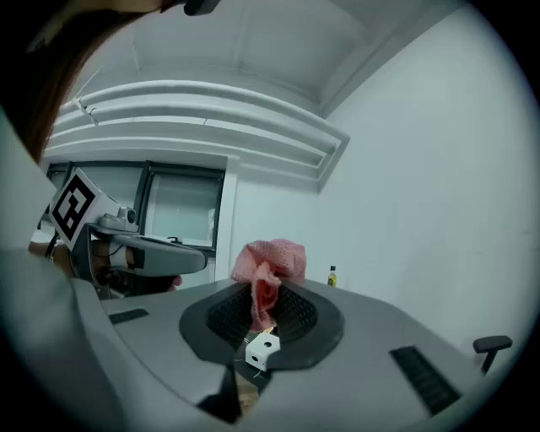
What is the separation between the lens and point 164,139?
94.7 centimetres

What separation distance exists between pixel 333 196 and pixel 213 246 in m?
1.339

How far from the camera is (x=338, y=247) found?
1078mm

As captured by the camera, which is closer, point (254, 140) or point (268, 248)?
point (268, 248)

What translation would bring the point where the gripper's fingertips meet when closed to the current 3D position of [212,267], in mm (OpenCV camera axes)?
(-587, 536, 1124)

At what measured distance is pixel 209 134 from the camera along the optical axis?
109.5cm

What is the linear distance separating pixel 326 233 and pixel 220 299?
1.369 metres

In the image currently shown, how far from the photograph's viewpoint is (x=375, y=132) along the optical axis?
29.03 inches

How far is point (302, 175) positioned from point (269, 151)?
460 millimetres

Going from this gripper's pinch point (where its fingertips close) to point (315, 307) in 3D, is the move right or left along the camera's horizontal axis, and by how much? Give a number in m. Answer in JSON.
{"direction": "right", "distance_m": 0.032}

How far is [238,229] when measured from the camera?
110.5 centimetres

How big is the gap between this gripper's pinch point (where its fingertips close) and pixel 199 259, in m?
0.078

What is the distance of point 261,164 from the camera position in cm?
127.8

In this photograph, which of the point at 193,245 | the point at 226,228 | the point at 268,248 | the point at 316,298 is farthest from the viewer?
the point at 193,245

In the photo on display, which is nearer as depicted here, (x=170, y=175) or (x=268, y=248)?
(x=268, y=248)

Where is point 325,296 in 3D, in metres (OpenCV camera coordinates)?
(0.035, 0.051, 0.065)

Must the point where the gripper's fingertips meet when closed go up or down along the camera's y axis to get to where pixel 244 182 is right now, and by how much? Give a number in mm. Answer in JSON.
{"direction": "up", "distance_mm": 339}

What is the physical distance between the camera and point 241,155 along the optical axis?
1.224 meters

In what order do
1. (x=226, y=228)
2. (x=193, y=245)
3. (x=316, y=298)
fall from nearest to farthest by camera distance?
(x=316, y=298), (x=226, y=228), (x=193, y=245)

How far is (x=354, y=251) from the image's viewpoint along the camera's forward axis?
0.908 m

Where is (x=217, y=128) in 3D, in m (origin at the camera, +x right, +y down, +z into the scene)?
(-0.485, -0.801, 1.042)

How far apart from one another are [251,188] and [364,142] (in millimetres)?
1107

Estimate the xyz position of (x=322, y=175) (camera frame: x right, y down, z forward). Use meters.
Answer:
(0.637, -0.429, 1.394)

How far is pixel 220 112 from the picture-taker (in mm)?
840

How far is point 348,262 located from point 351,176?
757mm

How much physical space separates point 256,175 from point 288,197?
398 mm

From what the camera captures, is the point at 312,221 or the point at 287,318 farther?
the point at 312,221
